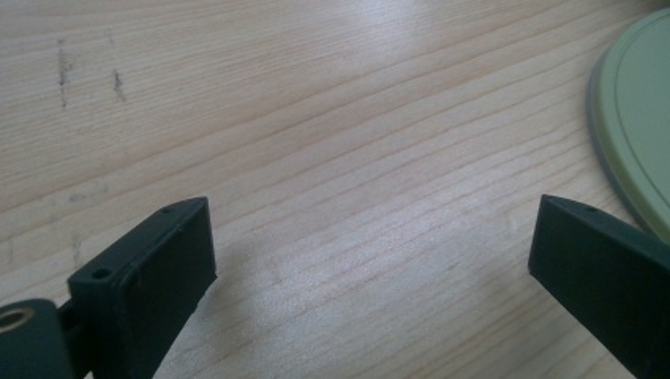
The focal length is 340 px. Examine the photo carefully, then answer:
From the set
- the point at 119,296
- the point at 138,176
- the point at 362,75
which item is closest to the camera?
the point at 119,296

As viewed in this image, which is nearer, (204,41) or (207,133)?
(207,133)

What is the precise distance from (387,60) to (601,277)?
0.374ft

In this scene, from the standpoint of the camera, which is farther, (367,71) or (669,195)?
(367,71)

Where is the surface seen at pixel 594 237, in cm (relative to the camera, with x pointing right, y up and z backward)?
(5.2, -1.0, -6.8)

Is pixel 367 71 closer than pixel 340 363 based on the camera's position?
No

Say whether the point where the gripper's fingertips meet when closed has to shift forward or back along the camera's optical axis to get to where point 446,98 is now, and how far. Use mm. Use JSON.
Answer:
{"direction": "forward", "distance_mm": 27}

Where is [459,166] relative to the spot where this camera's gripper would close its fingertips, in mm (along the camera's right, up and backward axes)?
(36, 16, -12)

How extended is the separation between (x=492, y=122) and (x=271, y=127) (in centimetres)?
8.7

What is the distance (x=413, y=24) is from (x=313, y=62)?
52 mm

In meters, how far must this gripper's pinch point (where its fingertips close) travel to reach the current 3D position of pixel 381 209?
0.008

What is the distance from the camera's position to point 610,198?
120 millimetres

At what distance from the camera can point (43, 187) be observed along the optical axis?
12.1cm

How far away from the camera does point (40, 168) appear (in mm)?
124

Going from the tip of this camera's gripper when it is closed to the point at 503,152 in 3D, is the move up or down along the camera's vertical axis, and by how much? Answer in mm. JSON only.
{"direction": "up", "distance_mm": 22}

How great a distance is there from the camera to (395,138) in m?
0.131

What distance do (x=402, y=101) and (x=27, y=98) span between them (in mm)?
152

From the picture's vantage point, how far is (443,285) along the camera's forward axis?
10.6 centimetres

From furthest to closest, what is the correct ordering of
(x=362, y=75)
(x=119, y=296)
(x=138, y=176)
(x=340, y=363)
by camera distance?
(x=362, y=75) → (x=138, y=176) → (x=340, y=363) → (x=119, y=296)

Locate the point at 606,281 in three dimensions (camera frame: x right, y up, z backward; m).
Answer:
(0.053, -0.018, -0.066)

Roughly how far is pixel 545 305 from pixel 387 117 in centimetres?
8.3

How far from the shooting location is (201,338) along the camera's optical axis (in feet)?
0.325

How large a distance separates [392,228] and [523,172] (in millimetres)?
54

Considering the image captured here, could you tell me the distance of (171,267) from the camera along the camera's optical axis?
0.232ft

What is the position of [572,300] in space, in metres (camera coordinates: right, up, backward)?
(0.053, -0.025, -0.075)

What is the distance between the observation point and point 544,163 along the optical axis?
12.7 centimetres

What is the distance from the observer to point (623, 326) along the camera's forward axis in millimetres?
63
